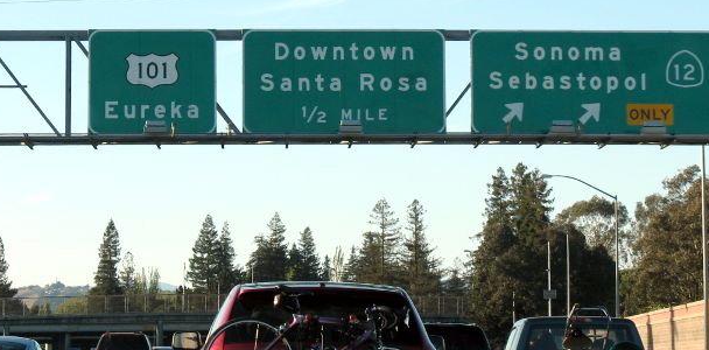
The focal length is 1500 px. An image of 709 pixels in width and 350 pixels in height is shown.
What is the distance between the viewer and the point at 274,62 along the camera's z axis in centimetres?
2962

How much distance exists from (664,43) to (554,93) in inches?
99.8

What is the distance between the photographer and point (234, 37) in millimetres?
29928

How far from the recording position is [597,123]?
97.0 feet

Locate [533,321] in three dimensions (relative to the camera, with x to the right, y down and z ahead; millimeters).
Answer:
(2233, 1826, 18626)

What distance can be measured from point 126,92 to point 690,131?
37.0 ft

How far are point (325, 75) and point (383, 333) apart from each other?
17.9 meters

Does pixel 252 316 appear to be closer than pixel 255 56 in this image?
Yes

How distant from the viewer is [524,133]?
29.6 metres

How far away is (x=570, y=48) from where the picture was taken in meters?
29.5

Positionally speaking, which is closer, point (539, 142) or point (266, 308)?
point (266, 308)

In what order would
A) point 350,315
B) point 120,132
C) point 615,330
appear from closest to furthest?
point 350,315 → point 615,330 → point 120,132

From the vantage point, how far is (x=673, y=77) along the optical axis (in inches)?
1176

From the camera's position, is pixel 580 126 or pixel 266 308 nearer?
pixel 266 308

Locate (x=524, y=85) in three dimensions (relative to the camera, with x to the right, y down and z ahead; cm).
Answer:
(336, -177, 2957)

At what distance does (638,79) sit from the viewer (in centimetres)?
2969

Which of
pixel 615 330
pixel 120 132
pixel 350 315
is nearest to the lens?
pixel 350 315

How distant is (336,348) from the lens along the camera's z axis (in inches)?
430

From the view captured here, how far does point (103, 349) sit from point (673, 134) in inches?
771

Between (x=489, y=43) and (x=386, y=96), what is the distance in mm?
2320

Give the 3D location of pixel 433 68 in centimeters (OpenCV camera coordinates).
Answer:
(156, -212, 2964)

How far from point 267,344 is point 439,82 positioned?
18853 millimetres

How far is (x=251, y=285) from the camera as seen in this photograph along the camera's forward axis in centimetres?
1209
